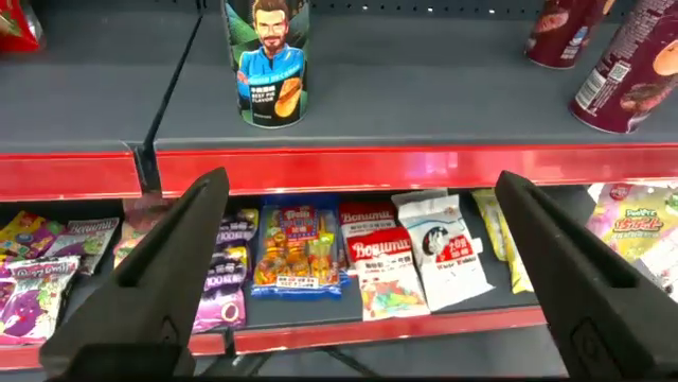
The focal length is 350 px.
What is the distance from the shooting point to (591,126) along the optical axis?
34.6 centimetres

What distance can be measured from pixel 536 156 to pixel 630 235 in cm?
52.2

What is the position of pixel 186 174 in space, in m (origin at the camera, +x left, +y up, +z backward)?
(0.127, 0.019, -0.294)

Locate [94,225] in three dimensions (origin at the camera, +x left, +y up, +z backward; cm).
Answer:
(49.7, -5.8, -71.0)

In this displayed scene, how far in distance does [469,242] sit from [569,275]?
65.2 cm

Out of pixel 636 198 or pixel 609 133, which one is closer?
pixel 609 133

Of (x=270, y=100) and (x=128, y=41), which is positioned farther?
(x=128, y=41)

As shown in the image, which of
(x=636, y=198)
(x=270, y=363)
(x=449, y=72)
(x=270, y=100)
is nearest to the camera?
(x=270, y=100)

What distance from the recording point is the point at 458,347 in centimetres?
100.5

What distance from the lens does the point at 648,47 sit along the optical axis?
0.297 m

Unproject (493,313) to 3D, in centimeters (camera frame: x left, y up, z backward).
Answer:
(-30.1, -22.4, -66.5)

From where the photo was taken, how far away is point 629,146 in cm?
33.3

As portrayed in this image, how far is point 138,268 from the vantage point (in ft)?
0.266

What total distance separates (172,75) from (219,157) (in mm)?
144

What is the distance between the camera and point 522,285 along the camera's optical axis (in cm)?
67.7

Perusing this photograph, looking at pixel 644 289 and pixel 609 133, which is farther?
pixel 609 133

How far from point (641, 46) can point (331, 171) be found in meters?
0.293

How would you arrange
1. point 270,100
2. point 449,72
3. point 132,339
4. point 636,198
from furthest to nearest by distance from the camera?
point 636,198 → point 449,72 → point 270,100 → point 132,339

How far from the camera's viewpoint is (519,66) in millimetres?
431

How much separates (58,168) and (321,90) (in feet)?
0.803

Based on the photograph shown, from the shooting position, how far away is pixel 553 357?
101.3 centimetres

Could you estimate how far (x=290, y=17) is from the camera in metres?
0.249

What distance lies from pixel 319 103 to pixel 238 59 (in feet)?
0.311
